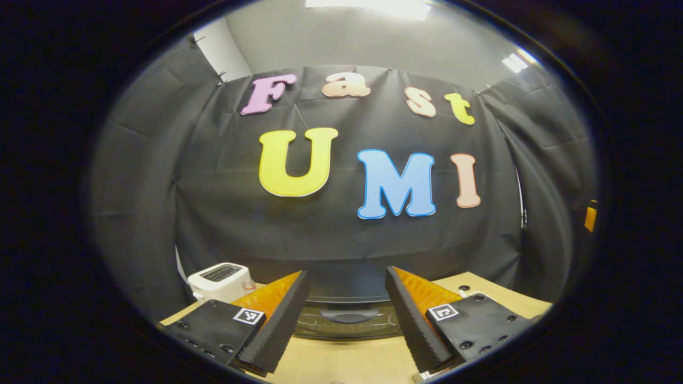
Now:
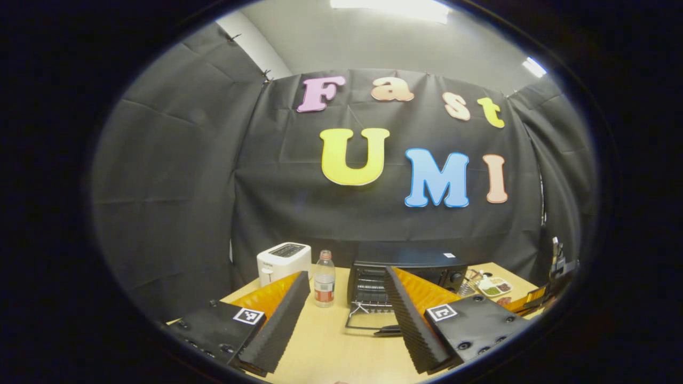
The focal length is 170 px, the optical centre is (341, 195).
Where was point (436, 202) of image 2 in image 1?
[396, 212]
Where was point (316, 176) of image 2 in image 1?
[254, 187]
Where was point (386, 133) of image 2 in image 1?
[334, 133]
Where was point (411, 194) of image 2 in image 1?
[365, 204]
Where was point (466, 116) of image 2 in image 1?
[431, 112]
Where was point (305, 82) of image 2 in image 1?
[254, 82]
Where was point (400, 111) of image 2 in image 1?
[354, 108]
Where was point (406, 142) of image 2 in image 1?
[360, 143]
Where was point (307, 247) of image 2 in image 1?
[244, 269]
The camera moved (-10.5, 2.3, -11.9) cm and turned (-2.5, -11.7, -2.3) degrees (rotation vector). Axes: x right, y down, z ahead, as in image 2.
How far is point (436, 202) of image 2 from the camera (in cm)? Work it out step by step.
Same point in image 1: (396, 212)
Lens distortion: too large to triangulate
Depth ≈ 75.2 cm
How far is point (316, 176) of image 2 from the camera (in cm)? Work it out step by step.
Same point in image 1: (254, 187)
Lens distortion: too large to triangulate
Depth ≈ 83.5 cm
